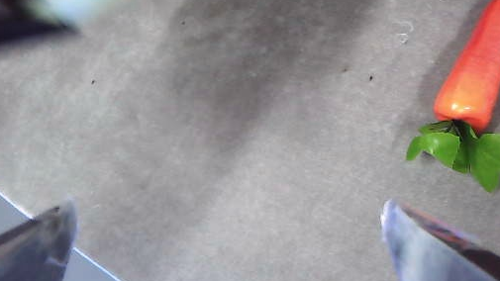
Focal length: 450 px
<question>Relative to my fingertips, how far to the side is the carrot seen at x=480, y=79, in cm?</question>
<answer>Right 17.9 cm.</answer>
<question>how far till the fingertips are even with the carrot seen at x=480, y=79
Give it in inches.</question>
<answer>Around 7.9 in.</answer>
